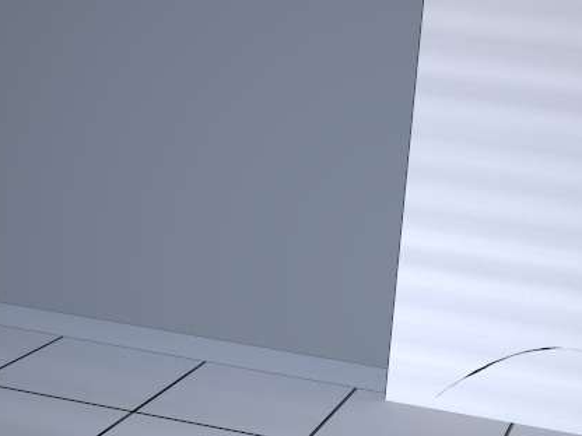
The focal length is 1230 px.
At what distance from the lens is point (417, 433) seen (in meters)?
4.28

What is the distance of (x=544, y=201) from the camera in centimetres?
426

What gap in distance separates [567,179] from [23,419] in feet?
6.44

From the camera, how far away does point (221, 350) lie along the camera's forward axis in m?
5.04

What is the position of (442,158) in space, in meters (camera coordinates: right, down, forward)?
(0.54, -0.21, 4.36)

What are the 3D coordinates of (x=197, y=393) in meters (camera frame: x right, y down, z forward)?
(-0.32, 0.61, 4.53)

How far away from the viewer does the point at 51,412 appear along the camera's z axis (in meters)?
4.27

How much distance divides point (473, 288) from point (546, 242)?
31 cm

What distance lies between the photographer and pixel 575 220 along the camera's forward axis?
4234 mm

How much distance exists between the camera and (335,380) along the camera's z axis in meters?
4.77

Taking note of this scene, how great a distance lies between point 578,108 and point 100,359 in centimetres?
202

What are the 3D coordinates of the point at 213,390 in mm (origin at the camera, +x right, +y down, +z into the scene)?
(-268, 609, 4573)

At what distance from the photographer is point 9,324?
5.18 metres

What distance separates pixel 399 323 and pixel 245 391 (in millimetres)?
603

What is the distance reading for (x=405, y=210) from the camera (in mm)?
4434

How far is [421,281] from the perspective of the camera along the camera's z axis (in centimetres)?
446
